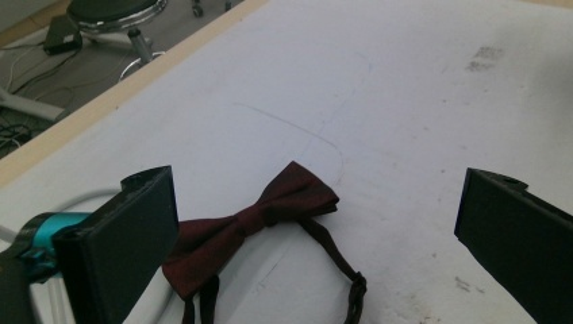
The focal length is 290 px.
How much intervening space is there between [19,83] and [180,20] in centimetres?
96.7

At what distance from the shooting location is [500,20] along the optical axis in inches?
13.47

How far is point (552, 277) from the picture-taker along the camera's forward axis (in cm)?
6.3

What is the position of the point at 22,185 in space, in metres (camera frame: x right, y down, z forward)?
(-0.234, 0.021, 0.257)

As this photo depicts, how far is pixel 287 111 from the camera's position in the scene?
0.282m

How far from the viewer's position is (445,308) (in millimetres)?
169

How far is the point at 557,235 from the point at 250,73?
11.91 inches

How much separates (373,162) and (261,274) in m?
0.122

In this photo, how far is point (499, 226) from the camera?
7.7 cm

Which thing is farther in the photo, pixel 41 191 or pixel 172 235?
pixel 41 191

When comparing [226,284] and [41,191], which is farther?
[41,191]

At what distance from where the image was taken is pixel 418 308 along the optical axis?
0.559 ft

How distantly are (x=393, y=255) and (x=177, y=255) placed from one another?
0.459ft

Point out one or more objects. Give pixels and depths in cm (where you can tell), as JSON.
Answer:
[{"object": "dark red bow tie", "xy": [261, 216]}, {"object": "thin strap", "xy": [338, 259], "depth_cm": 18.6}]

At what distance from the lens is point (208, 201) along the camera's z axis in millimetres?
229

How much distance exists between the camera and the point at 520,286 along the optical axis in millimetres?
71

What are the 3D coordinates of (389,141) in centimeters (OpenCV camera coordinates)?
(8.7, -1.8, 24.8)

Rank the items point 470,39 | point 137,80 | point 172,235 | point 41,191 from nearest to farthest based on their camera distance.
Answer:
1. point 172,235
2. point 41,191
3. point 470,39
4. point 137,80
